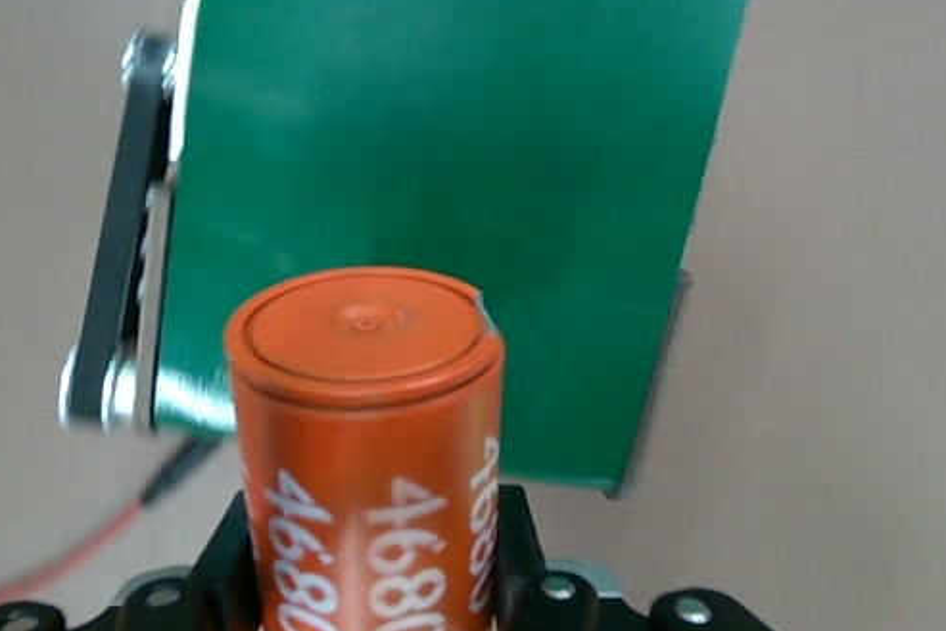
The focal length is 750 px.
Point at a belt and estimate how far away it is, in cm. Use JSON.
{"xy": [480, 66], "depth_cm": 20.4}
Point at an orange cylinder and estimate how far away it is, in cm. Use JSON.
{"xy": [365, 411], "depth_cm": 11.3}
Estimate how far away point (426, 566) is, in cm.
12.4
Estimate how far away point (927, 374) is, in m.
0.31
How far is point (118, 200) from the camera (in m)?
0.23
